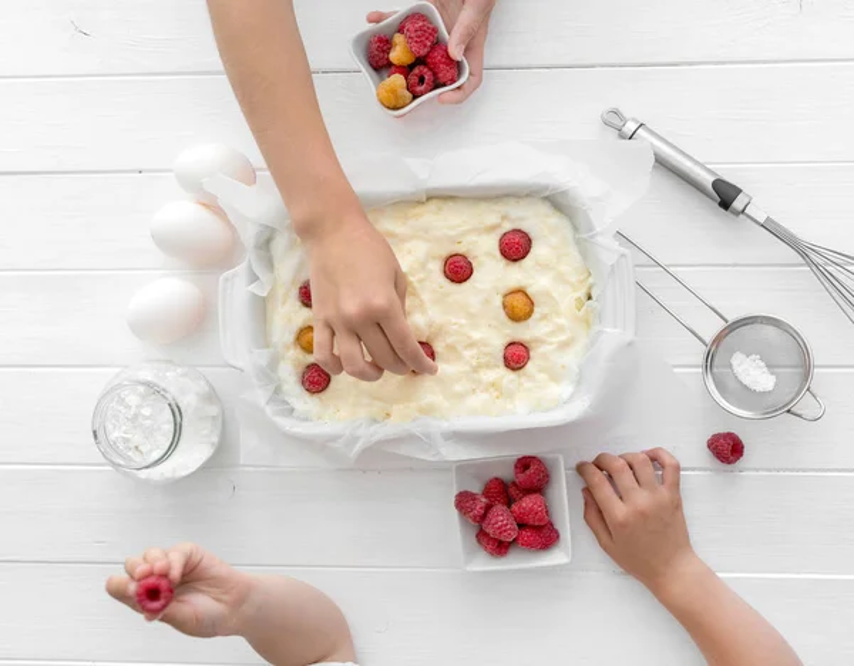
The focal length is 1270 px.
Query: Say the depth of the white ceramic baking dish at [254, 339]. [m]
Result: Close to 0.887 metres.
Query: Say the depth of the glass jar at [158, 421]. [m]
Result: Close to 0.882 metres.
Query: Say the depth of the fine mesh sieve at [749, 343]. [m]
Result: Close to 0.904 metres.
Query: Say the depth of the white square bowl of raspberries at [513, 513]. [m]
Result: Close to 0.875 metres.
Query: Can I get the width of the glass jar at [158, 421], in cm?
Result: I'd estimate 8.3 centimetres.
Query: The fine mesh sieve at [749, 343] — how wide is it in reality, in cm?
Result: 7.4 centimetres
